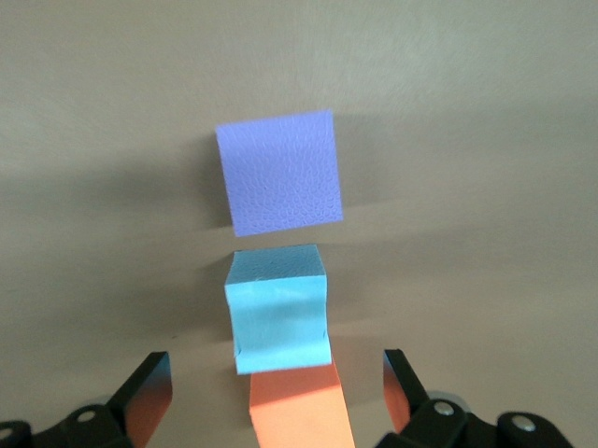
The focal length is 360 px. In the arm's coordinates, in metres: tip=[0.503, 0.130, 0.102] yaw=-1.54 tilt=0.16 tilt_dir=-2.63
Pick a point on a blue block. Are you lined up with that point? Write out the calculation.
Blue block: at (278, 313)
Going straight down, the gripper lands at: (276, 319)
Offset right in the image: about 0.002 m
Offset up in the image: about 0.004 m
Image right, in the arm's axes = (cos(yaw), sin(yaw)) = (cos(-1.54), sin(-1.54)) = (0.031, -1.000)
Image up, in the arm's axes = (-sin(yaw), cos(yaw)) = (1.000, 0.031)
Move = offset right * image right + offset up * image up = 0.002 * (0.031, -1.000) + 0.004 * (1.000, 0.031) = (0.004, -0.002) m
Goal = tip + move = (0.503, 0.130) + (0.004, -0.002) = (0.507, 0.128) m
Distance to move = sqrt(0.004^2 + (-0.002)^2) = 0.004 m
Lined up (within 0.02 m)? 0.004 < 0.02, so yes
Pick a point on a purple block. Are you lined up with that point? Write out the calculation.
Purple block: at (280, 173)
Going straight down, the gripper lands at: (276, 319)
Offset right in the image: about 0.004 m
Offset up in the image: about 0.079 m
Image right, in the arm's axes = (cos(yaw), sin(yaw)) = (cos(-1.54), sin(-1.54)) = (0.031, -1.000)
Image up, in the arm's axes = (-sin(yaw), cos(yaw)) = (1.000, 0.031)
Move = offset right * image right + offset up * image up = 0.004 * (0.031, -1.000) + 0.079 * (1.000, 0.031) = (0.079, -0.002) m
Goal = tip + move = (0.503, 0.130) + (0.079, -0.002) = (0.582, 0.128) m
Distance to move = sqrt(0.079^2 + (-0.002)^2) = 0.079 m
Lined up (within 0.02 m)? 0.079 >= 0.02, so no
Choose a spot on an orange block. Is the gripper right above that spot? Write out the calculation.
Orange block: at (299, 412)
Going straight down, the gripper lands at: (276, 319)
Offset right in the image: about 0.013 m
Offset up in the image: about -0.074 m
Image right, in the arm's axes = (cos(yaw), sin(yaw)) = (cos(-1.54), sin(-1.54)) = (0.031, -1.000)
Image up, in the arm's axes = (-sin(yaw), cos(yaw)) = (1.000, 0.031)
Move = offset right * image right + offset up * image up = 0.013 * (0.031, -1.000) + (-0.074) * (1.000, 0.031) = (-0.074, -0.015) m
Goal = tip + move = (0.503, 0.130) + (-0.074, -0.015) = (0.429, 0.115) m
Distance to move = sqrt((-0.074)^2 + (-0.015)^2) = 0.076 m
Lined up (within 0.02 m)? 0.076 >= 0.02, so no
